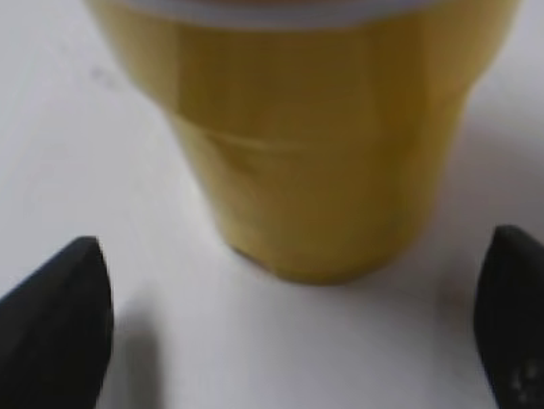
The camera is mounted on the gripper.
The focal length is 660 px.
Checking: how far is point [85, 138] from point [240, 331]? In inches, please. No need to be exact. ~2 inches
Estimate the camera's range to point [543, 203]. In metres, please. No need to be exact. About 0.12 metres.
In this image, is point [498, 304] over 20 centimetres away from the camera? No
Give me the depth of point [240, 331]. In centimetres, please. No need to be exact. 12 centimetres or so.
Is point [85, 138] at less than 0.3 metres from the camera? Yes
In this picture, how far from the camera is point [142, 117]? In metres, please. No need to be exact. Its depth is about 0.14 metres.
